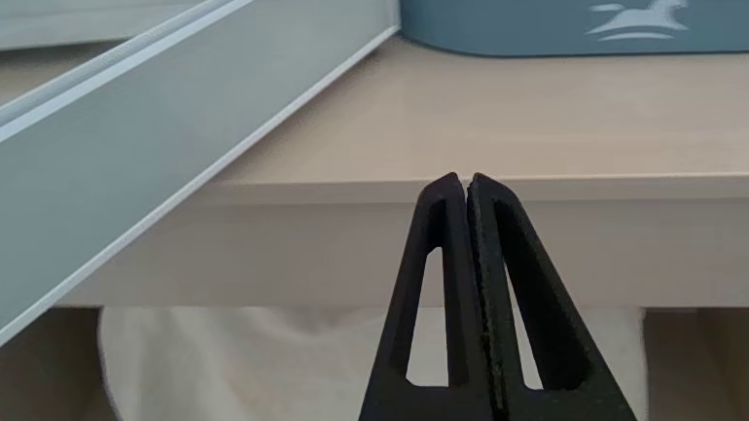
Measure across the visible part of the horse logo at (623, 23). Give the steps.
Physical size: about 4.9 cm
Opposite edges: (590, 30), (673, 14)
Size in the image = sqrt((673 - 590)^2 + (30 - 14)^2) = 85 px
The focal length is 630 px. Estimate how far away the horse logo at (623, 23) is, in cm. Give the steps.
Depth = focal length * physical size / size in the image = 630 * 4.9 / 85 = 36.3 cm
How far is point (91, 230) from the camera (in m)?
0.224
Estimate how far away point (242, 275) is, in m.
0.364
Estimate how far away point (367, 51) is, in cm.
39.2
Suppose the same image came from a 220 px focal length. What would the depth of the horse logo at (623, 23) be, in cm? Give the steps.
Depth = focal length * physical size / size in the image = 220 * 4.9 / 85 = 12.7 cm
